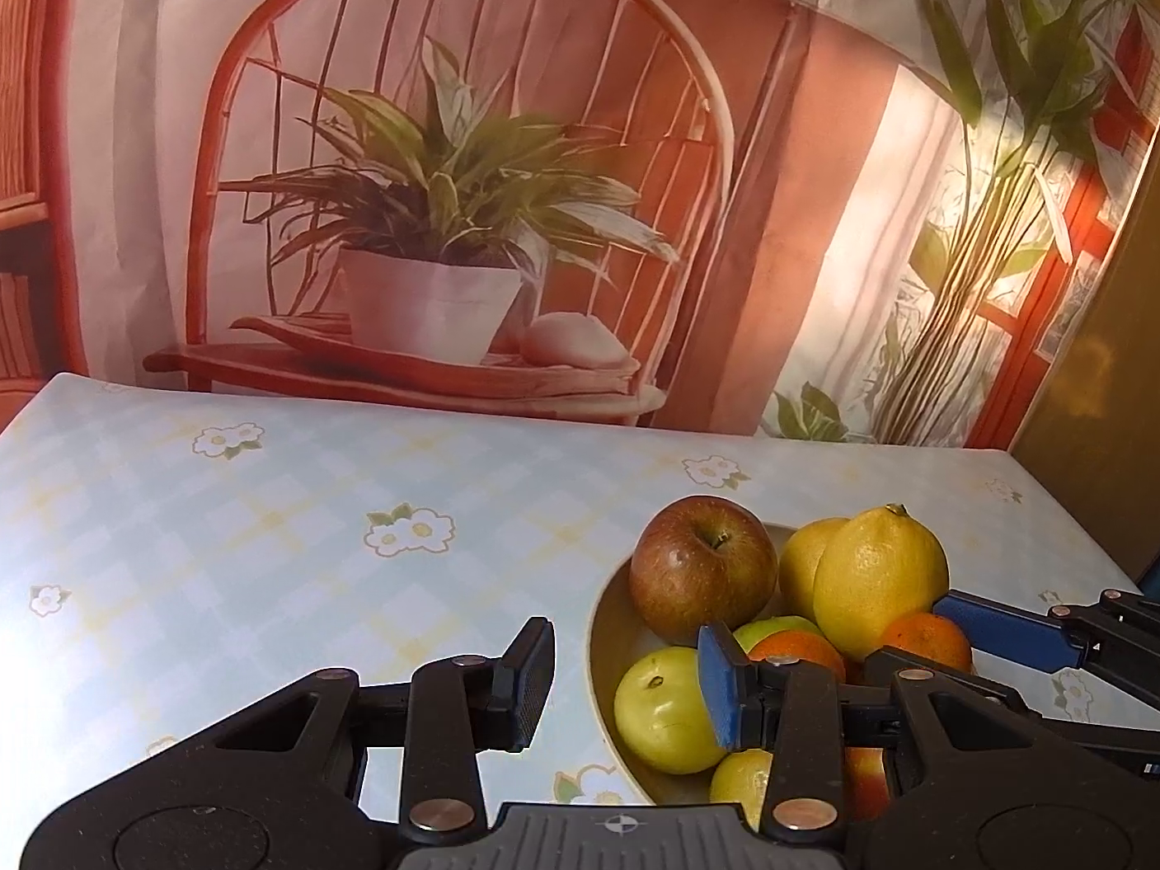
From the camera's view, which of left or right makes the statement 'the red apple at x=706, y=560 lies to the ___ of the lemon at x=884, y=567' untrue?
right
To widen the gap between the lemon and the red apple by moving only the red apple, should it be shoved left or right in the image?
left
